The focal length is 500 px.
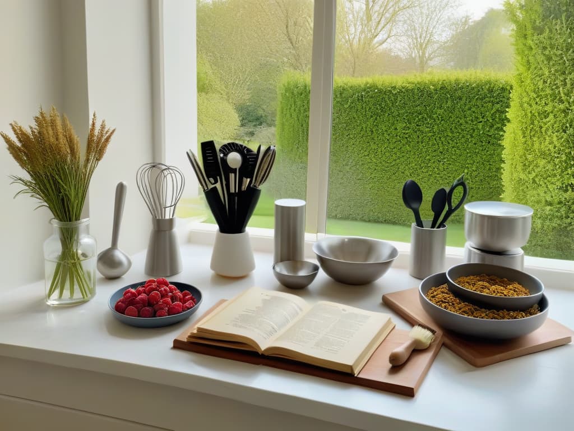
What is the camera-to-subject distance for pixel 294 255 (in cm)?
144

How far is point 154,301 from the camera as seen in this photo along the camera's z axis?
3.57ft

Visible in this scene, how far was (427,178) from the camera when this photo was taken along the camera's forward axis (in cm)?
165

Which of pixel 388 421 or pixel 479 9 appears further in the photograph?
pixel 479 9

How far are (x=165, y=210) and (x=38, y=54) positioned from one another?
1.67 ft

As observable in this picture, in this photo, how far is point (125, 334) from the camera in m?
1.05

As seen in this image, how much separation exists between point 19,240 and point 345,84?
107cm

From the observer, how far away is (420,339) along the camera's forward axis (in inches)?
38.2

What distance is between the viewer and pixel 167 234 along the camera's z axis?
138 cm

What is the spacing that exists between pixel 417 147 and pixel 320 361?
952mm

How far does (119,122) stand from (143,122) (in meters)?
0.13

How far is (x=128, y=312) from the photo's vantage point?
106cm

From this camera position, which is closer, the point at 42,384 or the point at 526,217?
the point at 42,384

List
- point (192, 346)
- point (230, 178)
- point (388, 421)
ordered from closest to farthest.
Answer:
point (388, 421)
point (192, 346)
point (230, 178)

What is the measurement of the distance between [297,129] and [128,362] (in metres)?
1.00

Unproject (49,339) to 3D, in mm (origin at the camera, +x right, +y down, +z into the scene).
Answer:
(-477, 249, 1015)

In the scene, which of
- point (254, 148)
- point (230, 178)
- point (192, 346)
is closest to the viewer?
point (192, 346)

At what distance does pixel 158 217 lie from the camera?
59.7 inches

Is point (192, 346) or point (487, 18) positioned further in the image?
point (487, 18)

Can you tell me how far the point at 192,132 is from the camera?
184cm

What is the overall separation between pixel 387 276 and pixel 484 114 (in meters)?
0.59

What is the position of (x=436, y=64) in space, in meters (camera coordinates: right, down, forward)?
(0.47, -0.47, 1.57)

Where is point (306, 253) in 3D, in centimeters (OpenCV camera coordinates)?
(7, 13, 166)
